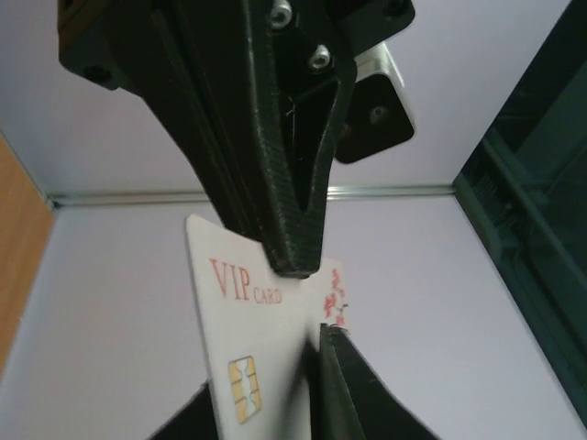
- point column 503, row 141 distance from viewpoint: 172 cm
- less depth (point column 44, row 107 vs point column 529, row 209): point column 44, row 107
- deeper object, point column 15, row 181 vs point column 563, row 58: point column 563, row 58
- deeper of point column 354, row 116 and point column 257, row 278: point column 354, row 116
